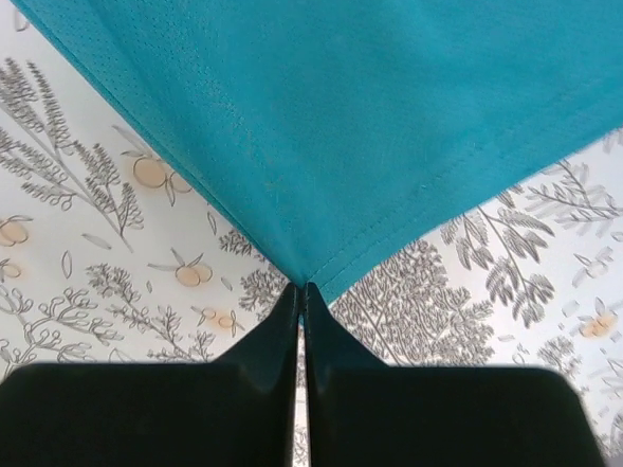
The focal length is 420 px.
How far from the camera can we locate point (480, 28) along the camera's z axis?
0.12 metres

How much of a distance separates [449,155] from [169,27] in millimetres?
97

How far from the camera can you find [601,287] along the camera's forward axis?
188 millimetres

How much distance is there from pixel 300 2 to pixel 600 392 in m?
0.26

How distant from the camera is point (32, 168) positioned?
0.14 metres

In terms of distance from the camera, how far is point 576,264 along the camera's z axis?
0.586 feet

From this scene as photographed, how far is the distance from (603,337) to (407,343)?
0.10m

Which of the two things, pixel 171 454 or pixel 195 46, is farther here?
pixel 195 46

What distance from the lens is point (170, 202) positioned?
14.9 centimetres

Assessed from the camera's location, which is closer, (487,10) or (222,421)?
(222,421)

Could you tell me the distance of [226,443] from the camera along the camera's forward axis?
0.03 metres

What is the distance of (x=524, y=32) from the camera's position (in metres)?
0.12

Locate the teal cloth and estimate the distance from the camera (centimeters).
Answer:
(367,105), 13.3 centimeters

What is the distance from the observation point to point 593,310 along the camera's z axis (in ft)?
0.65

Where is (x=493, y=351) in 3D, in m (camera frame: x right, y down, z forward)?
(0.092, 0.059, 0.210)

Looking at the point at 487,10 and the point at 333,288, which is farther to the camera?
the point at 333,288

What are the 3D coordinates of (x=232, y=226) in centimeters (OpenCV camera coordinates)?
(-3.0, -0.3, 15.7)

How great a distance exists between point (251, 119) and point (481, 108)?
2.95 inches
